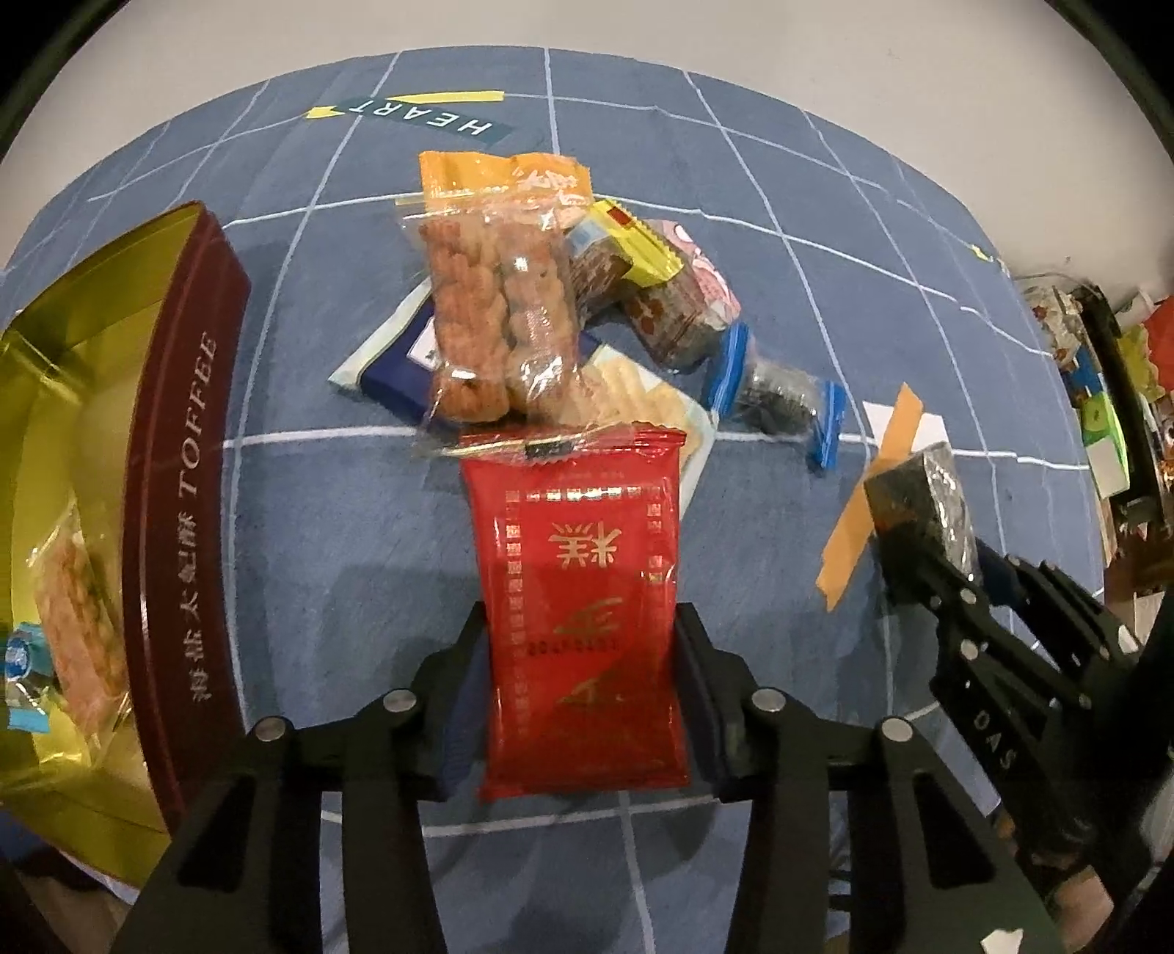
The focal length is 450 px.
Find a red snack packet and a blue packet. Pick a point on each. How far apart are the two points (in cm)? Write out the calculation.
Red snack packet: pixel (577, 534), depth ≈ 10.8 cm
Blue packet: pixel (776, 398), depth ≈ 14.9 cm
Difference across the image ≈ 8.3 cm
Depth difference = 14.9 - 10.8 = 4.1 cm
Straight-line distance = √(difference across the image² + depth difference²) = √(8.3² + 4.1²) = 9.3 cm
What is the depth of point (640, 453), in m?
0.110
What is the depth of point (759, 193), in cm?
21.2
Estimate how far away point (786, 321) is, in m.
0.183
